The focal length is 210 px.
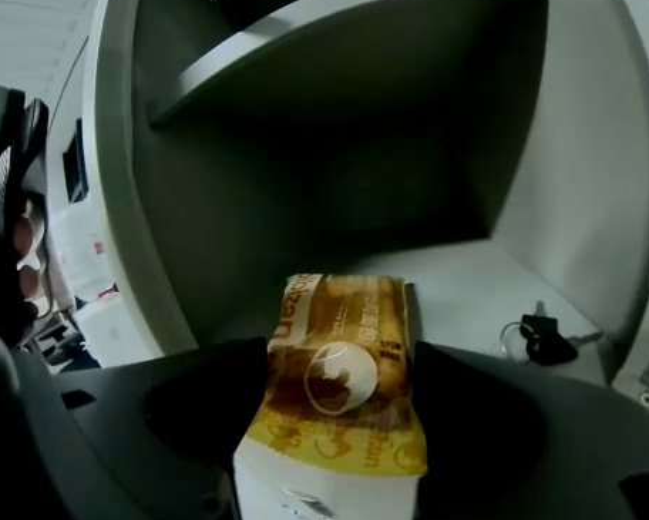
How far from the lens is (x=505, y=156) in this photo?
6.23 inches

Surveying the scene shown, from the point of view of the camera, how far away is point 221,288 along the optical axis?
206 mm

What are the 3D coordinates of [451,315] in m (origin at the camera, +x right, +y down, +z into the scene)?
(0.099, 0.046, 0.154)

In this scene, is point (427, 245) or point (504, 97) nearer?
point (504, 97)

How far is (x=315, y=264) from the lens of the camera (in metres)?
0.323

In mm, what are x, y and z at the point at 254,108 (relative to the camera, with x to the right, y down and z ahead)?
(-74, -152, 183)

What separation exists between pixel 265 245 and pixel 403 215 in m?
0.289

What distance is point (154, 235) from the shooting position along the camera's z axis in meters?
0.143

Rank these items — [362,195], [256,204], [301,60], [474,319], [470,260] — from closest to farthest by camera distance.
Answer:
[301,60] → [474,319] → [470,260] → [256,204] → [362,195]

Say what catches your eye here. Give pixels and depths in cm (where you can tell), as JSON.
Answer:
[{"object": "orange snack packet", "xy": [339, 364]}, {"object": "open locker", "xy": [496, 157], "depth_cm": 18.0}]

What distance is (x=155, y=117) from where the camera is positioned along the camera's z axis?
125 millimetres

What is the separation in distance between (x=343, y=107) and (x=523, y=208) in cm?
23.7

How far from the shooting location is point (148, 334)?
11.1 cm

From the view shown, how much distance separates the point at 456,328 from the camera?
0.141 meters

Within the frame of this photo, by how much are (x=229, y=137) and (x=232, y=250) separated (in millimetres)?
130

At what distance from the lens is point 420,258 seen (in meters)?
0.260

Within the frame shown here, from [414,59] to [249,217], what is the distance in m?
0.240

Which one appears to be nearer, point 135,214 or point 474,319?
point 135,214
